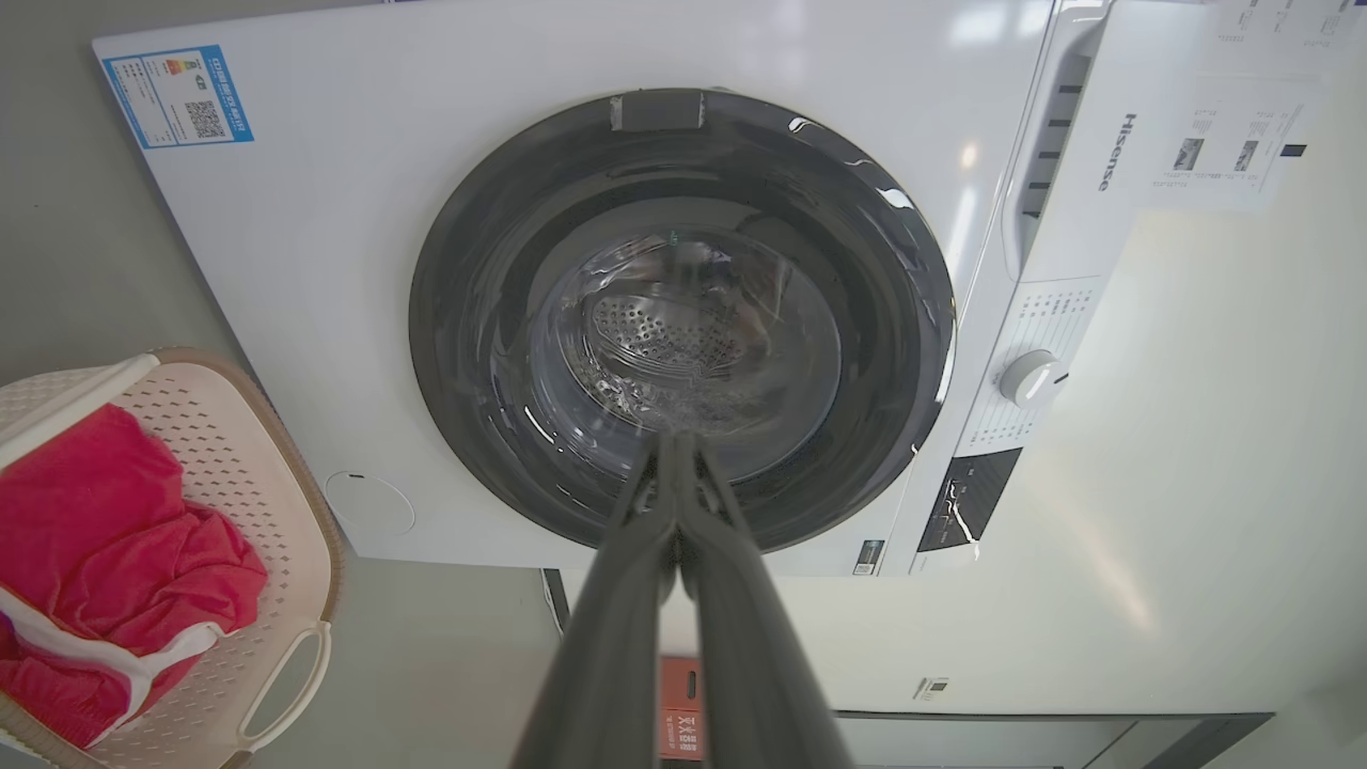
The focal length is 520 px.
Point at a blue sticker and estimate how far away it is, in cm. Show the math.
Location: (178, 96)
Edges: (171, 51), (183, 146)
Apparent size = sqrt((183 - 171)**2 + (146 - 51)**2) = 96 px
Actual size ~ 8.1 cm
Depth = focal length * actual size / apparent size = 520 * 8.1 / 96 = 43.9 cm
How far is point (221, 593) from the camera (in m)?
0.456
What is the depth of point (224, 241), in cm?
52.4
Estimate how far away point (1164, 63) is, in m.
0.435
